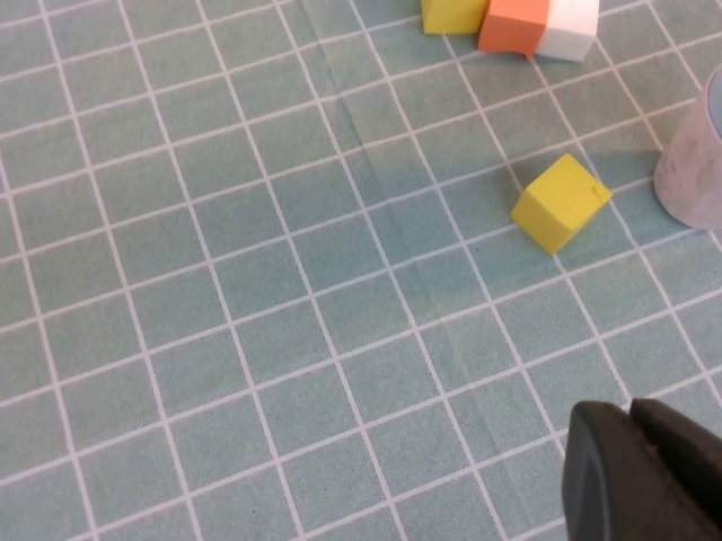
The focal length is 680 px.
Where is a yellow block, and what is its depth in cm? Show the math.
Location: (565, 197)
Endpoints: (529, 233), (589, 173)
Apparent size = sqrt((589 - 529)**2 + (233 - 173)**2) = 85 px
True size ~ 4.7 cm
Depth = focal length * true size / apparent size = 680 * 4.7 / 85 = 37.6 cm
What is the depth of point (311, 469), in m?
0.357
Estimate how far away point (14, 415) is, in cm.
36.3
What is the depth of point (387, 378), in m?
0.375
